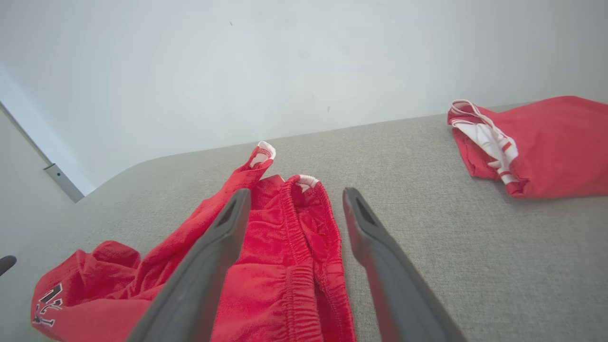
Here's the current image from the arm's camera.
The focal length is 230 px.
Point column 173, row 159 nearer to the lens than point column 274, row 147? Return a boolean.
false
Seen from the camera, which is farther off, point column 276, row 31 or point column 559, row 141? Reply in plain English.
Of the two, point column 276, row 31 and point column 559, row 141, the farther is point column 276, row 31.
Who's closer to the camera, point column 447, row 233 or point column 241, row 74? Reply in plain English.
Checking point column 447, row 233 against point column 241, row 74, the one with less depth is point column 447, row 233.
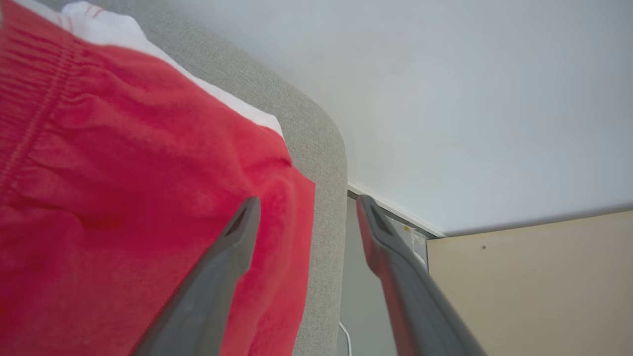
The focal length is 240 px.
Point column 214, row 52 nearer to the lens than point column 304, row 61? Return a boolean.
true
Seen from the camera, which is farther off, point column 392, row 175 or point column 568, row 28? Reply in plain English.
Of the two, point column 392, row 175 and point column 568, row 28, the farther is point column 392, row 175.
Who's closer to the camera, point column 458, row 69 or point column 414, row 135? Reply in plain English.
Checking point column 458, row 69 against point column 414, row 135, the one with less depth is point column 458, row 69.
